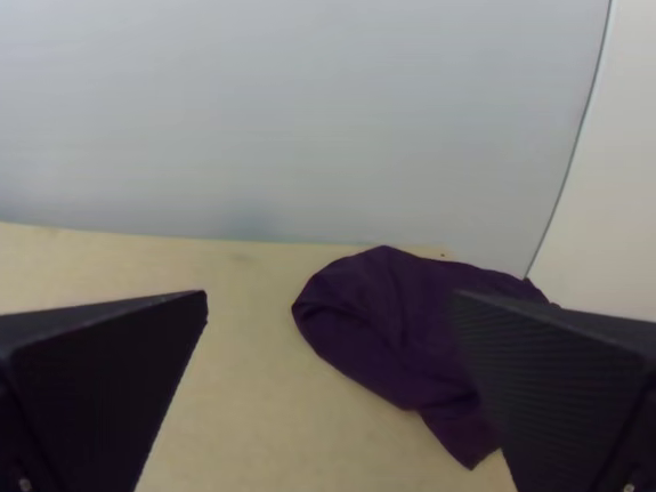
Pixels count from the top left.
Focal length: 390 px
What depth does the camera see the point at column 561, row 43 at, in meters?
0.501 m
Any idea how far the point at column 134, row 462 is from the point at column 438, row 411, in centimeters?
30.1 cm
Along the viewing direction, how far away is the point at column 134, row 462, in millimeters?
69 mm
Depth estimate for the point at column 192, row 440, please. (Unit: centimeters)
28.9 cm
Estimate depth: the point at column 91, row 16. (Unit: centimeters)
37.4 cm
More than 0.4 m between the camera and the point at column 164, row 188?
Yep
